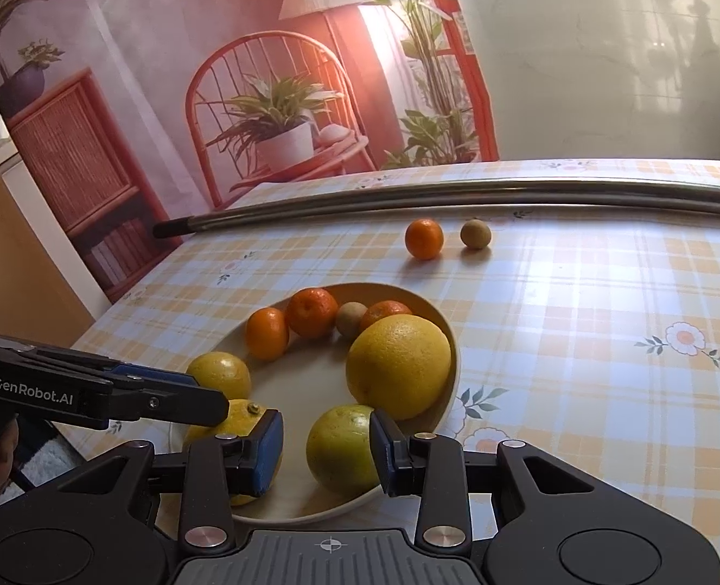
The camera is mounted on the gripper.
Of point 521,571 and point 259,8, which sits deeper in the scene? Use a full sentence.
Between point 259,8 and point 521,571, the one that lies farther from the camera is point 259,8.

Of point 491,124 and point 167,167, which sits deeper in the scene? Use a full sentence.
Between point 167,167 and point 491,124, the one that lies farther from the camera is point 491,124.

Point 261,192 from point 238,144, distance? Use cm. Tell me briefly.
Straight-line distance, point 261,192 to point 238,144: 18.6 centimeters.

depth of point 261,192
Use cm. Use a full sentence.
The range from the camera to point 261,192 is 74.0 centimeters.

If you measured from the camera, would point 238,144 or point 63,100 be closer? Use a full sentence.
The nearer to the camera, of point 238,144 and point 63,100, is point 63,100.

